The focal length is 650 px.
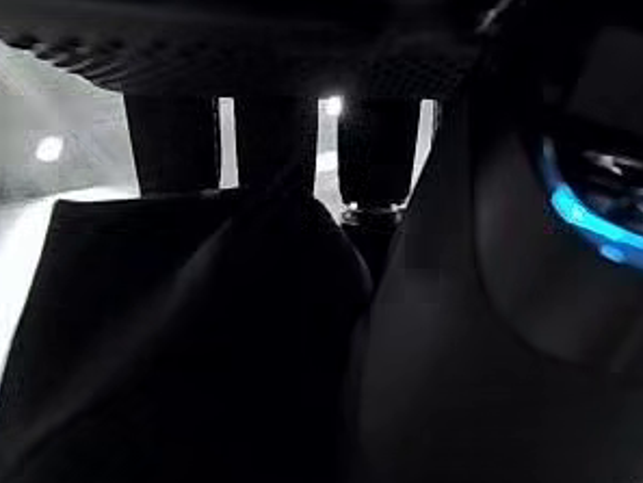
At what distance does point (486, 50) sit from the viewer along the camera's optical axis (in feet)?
0.222

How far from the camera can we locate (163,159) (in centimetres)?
11.9

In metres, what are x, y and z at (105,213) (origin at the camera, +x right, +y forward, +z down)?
(-0.032, 0.097, -0.004)

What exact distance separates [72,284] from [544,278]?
0.214 feet

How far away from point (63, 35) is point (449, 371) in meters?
0.052

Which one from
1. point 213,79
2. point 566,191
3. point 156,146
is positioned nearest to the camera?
point 566,191

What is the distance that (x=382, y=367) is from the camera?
3.06 inches

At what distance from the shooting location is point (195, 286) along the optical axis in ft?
0.293

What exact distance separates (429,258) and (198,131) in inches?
2.49

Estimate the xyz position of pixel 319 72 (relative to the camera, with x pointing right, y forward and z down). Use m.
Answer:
(0.000, 0.079, -0.021)

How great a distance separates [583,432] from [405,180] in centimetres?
8.2

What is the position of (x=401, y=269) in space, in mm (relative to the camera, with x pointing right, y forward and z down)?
(9, 75, 3)

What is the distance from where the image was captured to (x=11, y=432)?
9.1 centimetres

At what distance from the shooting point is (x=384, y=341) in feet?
0.254

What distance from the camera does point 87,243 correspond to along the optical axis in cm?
9.6

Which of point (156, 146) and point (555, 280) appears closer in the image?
point (555, 280)

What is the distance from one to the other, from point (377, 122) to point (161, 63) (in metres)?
0.065

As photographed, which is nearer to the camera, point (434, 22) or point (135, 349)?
point (434, 22)

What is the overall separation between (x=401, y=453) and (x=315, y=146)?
6.4 centimetres

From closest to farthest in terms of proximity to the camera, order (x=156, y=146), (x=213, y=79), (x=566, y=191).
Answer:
(x=566, y=191)
(x=213, y=79)
(x=156, y=146)

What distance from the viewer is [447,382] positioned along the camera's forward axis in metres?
0.071

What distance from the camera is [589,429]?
2.64 inches

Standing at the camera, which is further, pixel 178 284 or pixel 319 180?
pixel 319 180
